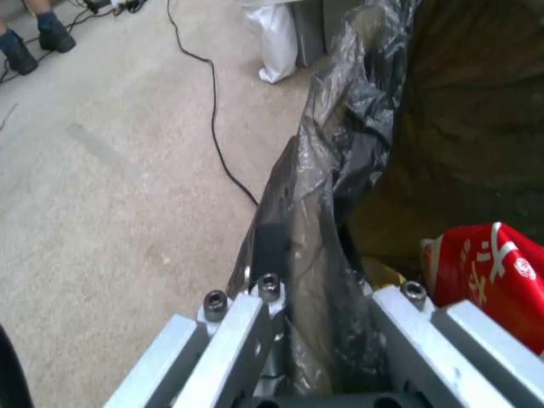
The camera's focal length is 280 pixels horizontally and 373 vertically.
<question>Where along the depth axis is the point at (x=234, y=89), counting from the camera?
(1) 1974 mm
(2) 960 mm</question>
<answer>(2)</answer>
<question>Compared with the point at (x=118, y=299), is the point at (x=47, y=144) closer to the camera?
(1) No
(2) Yes</question>
<answer>(1)</answer>
<question>Along the viewing direction, how far away is the point at (x=21, y=89)?
(1) 752 mm
(2) 1252 mm</question>
<answer>(2)</answer>
<question>Could you estimate how far the point at (x=120, y=39) is from the camera?
(1) 1347 mm
(2) 762 mm</question>
<answer>(1)</answer>
<question>Would you say the point at (x=51, y=23) or the point at (x=177, y=226) is farther from the camera?
(1) the point at (x=177, y=226)
(2) the point at (x=51, y=23)</question>
<answer>(2)</answer>
<question>Checking: how far is the point at (x=118, y=299) from the point at (x=21, y=89)?
(1) 603 mm
(2) 1147 mm
(3) 317 mm</question>
<answer>(2)</answer>
<question>Distance from the point at (x=234, y=89) to the point at (x=51, y=23)?
(1) 1070 mm
(2) 285 mm
(3) 552 mm</question>
<answer>(1)</answer>
